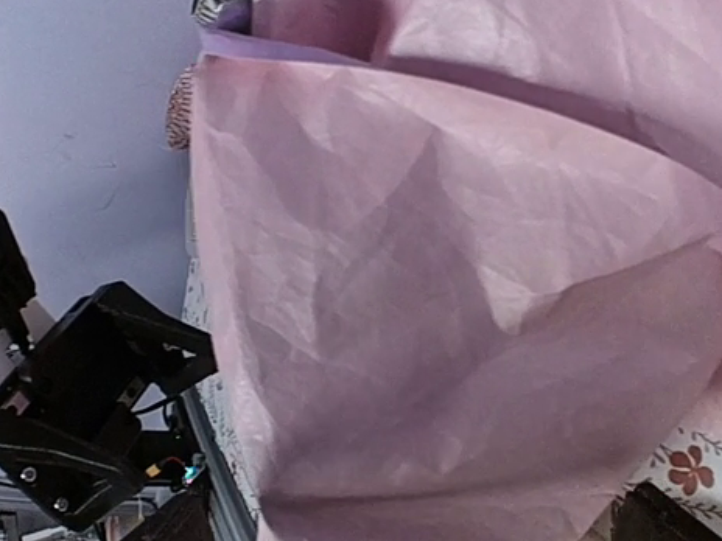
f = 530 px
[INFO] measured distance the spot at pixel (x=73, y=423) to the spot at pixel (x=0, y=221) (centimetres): 10.1
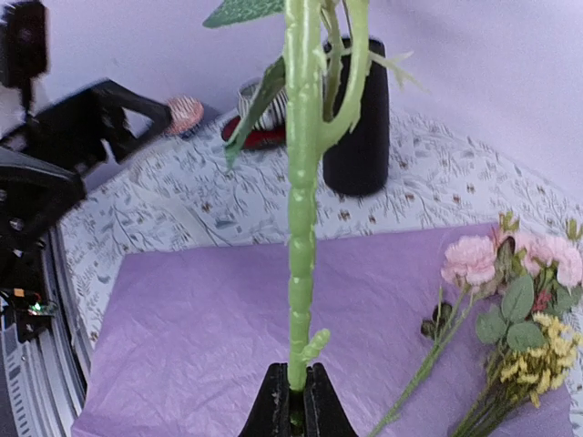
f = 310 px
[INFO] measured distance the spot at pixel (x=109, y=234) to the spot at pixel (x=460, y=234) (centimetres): 53.1
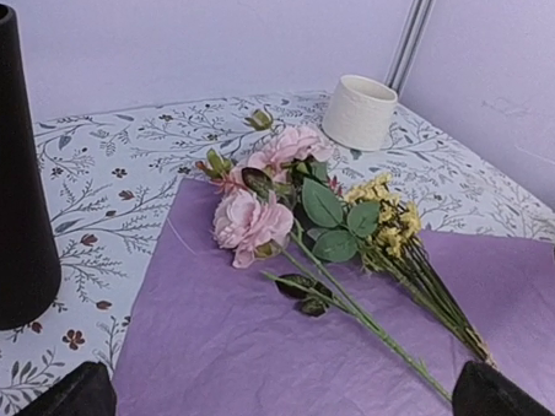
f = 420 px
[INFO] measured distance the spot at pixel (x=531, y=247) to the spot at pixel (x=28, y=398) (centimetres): 59.3
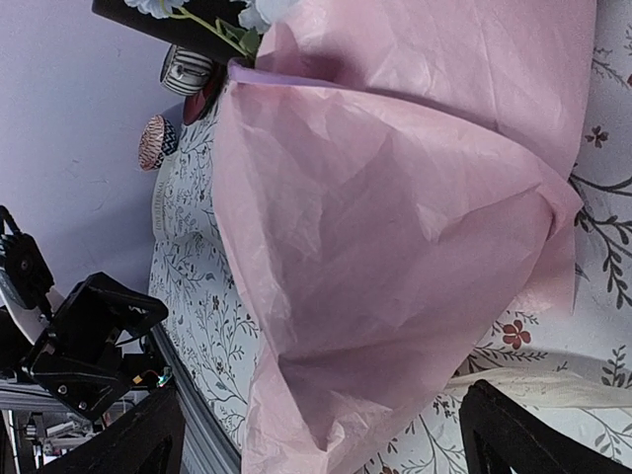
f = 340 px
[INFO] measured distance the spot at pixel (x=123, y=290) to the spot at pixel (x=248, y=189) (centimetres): 19.0
